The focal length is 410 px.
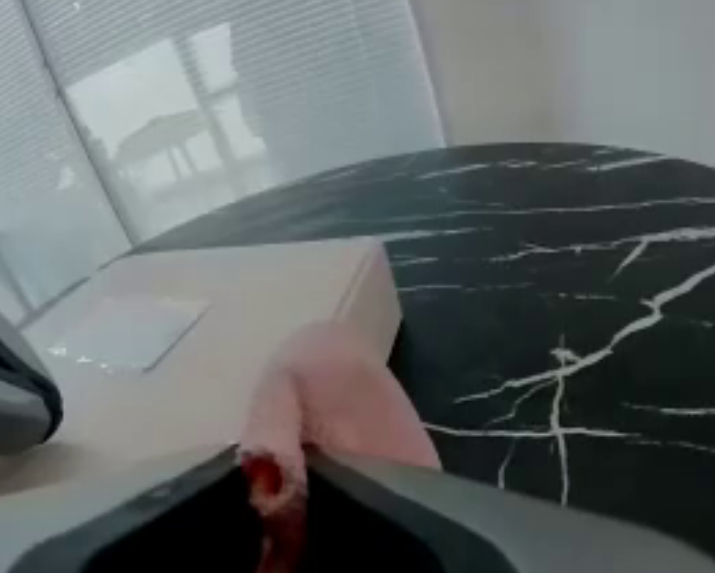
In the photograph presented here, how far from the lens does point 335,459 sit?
0.322 feet

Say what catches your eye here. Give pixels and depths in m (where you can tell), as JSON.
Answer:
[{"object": "cloth", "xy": [332, 393]}, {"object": "box", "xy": [231, 294], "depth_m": 0.206}]

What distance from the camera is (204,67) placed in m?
1.024

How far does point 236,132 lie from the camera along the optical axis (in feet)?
3.702

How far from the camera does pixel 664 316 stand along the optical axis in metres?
0.196

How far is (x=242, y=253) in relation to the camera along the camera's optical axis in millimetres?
252

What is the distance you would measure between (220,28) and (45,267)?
1.112 meters

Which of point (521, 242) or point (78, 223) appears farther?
point (78, 223)

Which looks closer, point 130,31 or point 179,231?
point 179,231

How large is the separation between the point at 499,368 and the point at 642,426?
0.228 feet

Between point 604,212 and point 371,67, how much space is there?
0.955m

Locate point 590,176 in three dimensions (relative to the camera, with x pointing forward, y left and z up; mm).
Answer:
(348, -210, 93)

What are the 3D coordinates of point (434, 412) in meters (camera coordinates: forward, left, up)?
(0.193, -0.036, -0.058)

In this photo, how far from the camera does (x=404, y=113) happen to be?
1131 mm

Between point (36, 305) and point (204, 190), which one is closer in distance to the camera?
point (204, 190)

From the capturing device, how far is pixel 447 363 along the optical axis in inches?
8.51

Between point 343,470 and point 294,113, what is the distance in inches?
45.94

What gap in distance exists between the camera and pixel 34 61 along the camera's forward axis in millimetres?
939
